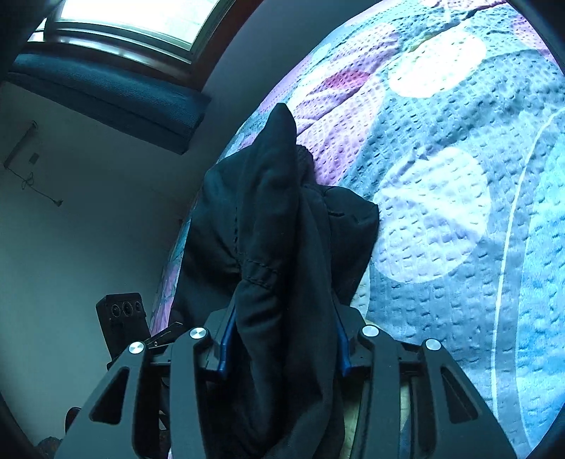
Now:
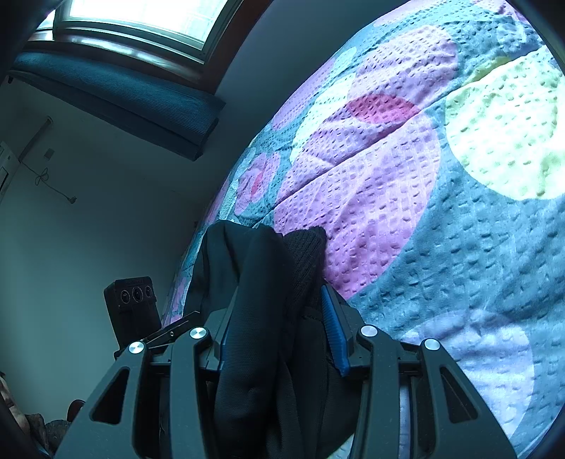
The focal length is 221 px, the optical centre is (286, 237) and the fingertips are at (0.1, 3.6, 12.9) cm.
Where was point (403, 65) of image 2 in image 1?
[363, 50]
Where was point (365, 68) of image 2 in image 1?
[337, 56]
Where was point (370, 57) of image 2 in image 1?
[340, 48]
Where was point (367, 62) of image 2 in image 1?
[338, 52]
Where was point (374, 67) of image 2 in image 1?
[343, 54]
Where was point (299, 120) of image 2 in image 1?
[285, 101]
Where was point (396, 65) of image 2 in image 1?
[358, 51]
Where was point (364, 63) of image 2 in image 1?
[336, 53]
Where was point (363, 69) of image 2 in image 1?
[336, 57]
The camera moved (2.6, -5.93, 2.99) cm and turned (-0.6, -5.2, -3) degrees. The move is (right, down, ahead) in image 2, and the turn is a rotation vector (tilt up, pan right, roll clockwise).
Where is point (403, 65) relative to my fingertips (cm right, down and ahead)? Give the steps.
Same point in image 1: (363, 50)
Lens distortion: too large to triangulate
Estimated depth ≈ 11.9 cm
Right of the camera ≈ 9.6 cm
Down from the camera ≈ -14.1 cm
Offset = (right, down, depth) - fingertips = (9.6, -14.1, 11.9) - (0.1, 3.6, 12.9) = (9.5, -17.7, -1.0) cm
Between the fingers? no
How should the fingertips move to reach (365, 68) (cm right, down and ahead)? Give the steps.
Same point in image 1: (337, 56)
Lens distortion: too large to triangulate
Estimated depth ≈ 17.4 cm
Right of the camera ≈ 8.5 cm
Down from the camera ≈ -18.2 cm
Offset = (right, down, depth) - fingertips = (8.5, -18.2, 17.4) - (0.1, 3.6, 12.9) = (8.4, -21.8, 4.5) cm
Between the fingers? no
